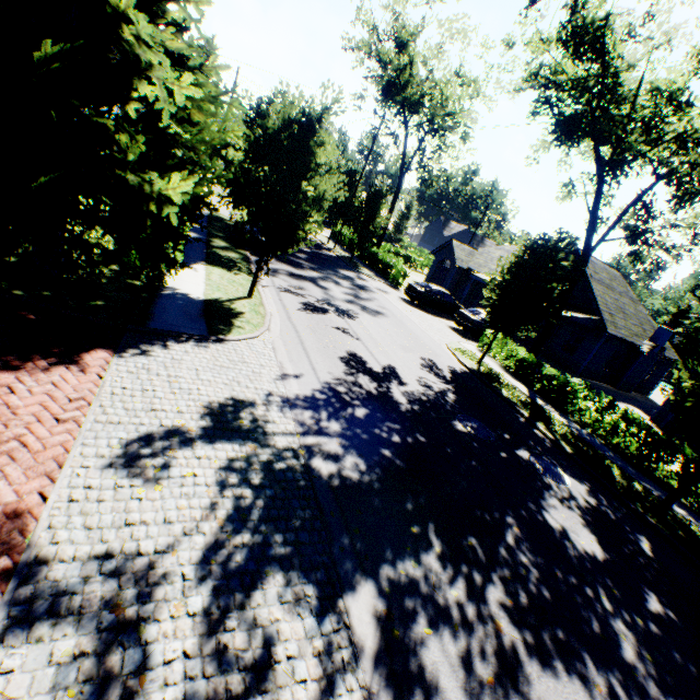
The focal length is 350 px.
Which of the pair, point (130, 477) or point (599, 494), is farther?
point (599, 494)

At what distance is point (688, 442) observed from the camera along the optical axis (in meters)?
9.77

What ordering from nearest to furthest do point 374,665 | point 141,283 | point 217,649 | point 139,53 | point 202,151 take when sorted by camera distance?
point 217,649 < point 374,665 < point 139,53 < point 202,151 < point 141,283

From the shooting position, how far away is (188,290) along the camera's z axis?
10.7 m

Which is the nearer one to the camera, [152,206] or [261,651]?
[261,651]

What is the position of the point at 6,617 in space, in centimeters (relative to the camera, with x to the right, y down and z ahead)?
(-293, 227, 298)

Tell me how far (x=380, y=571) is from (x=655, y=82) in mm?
18071

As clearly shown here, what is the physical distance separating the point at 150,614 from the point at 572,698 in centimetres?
497

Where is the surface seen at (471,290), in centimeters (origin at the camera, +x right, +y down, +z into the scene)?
(1204, -589, 3456)

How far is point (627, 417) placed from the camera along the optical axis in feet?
42.2

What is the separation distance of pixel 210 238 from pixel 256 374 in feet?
41.1

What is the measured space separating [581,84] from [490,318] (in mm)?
9471

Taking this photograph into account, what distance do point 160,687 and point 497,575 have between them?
15.4 feet

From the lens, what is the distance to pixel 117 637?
3.11m

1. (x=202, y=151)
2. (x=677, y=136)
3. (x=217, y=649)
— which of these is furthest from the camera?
(x=677, y=136)

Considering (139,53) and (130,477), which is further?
(139,53)

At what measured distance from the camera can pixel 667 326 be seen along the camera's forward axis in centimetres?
2431

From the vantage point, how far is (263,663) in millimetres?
3322

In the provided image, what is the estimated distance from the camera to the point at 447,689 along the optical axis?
3.78m

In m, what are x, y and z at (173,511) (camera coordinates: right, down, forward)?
(-2.18, 1.99, 4.32)

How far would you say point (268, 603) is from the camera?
3805 mm

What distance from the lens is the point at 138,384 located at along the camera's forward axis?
6168 mm

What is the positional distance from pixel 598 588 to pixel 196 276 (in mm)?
13157
